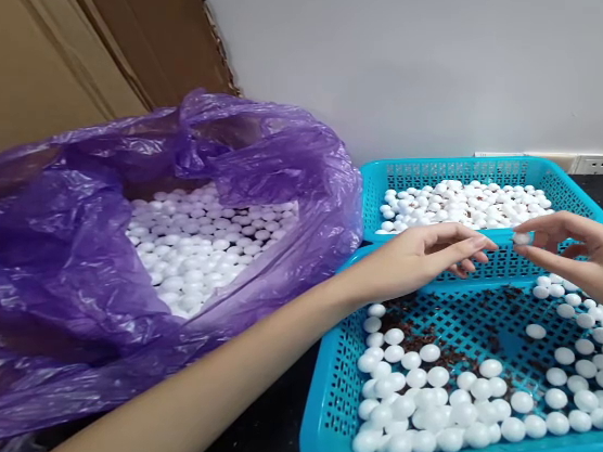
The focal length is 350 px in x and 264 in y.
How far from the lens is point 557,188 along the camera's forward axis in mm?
381

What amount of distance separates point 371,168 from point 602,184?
0.39 meters

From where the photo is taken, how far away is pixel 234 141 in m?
0.49

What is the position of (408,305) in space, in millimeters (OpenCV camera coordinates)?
(97, 102, 339)

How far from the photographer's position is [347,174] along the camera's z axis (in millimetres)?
307

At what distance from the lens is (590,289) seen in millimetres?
200

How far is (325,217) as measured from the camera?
28.3 cm

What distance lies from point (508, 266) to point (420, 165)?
23.6 centimetres

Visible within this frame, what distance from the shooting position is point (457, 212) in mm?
392

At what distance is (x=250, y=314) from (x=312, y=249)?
0.233 feet

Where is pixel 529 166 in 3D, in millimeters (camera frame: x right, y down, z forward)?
(318, -111, 431)

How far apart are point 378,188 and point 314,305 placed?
285 mm

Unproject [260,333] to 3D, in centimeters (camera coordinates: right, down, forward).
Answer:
(-1.9, 8.3, 25.0)

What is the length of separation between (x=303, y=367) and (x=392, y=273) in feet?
0.33

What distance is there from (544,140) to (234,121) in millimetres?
444

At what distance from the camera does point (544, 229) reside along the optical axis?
0.775 feet

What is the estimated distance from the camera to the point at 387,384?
0.27 meters

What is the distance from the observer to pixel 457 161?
1.514 feet
